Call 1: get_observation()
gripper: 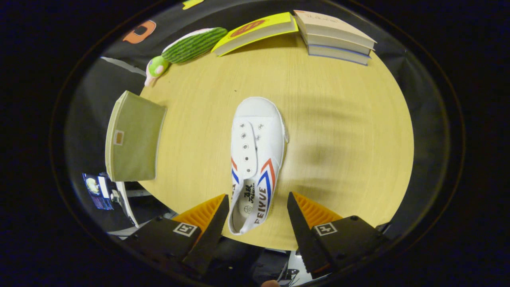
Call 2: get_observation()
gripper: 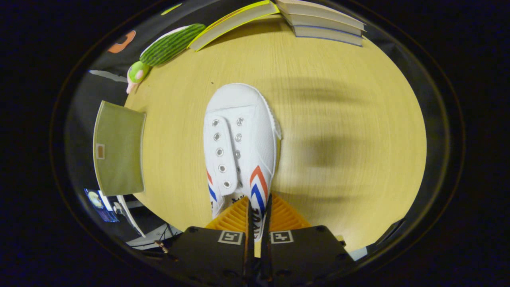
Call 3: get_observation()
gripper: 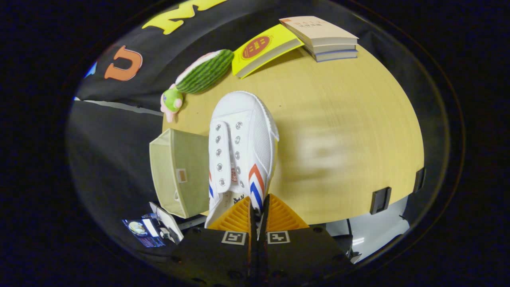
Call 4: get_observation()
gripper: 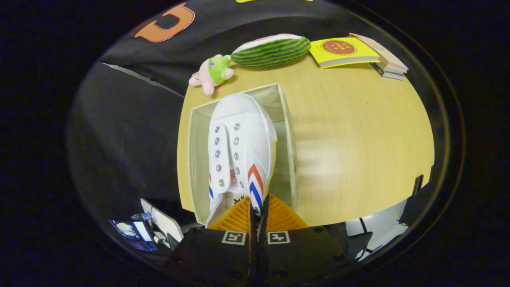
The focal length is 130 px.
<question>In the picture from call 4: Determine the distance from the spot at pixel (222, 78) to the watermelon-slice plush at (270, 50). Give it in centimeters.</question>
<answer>21.7</answer>
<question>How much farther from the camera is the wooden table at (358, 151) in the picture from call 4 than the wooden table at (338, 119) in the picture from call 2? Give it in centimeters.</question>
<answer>11.0</answer>
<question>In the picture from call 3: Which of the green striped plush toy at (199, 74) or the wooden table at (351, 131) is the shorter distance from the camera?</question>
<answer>wooden table</answer>
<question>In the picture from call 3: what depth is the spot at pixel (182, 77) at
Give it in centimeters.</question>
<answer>37.0</answer>
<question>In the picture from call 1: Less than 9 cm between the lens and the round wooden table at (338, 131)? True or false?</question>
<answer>False</answer>
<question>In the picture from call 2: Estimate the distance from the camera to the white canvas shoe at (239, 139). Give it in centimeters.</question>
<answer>13.0</answer>
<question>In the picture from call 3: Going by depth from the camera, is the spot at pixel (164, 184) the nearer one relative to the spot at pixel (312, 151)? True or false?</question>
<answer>False</answer>
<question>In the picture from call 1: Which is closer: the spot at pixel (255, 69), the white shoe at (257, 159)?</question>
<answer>white shoe at (257, 159)</answer>
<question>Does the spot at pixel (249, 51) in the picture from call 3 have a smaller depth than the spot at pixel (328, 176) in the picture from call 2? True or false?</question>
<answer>False</answer>
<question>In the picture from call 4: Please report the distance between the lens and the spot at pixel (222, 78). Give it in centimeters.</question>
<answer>41.1</answer>
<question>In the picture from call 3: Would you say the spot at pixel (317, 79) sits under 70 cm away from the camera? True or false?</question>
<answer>True</answer>
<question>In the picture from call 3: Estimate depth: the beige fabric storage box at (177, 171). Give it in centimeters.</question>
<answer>27.4</answer>
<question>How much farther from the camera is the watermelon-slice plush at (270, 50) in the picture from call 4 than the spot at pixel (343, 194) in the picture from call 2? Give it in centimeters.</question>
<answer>15.8</answer>
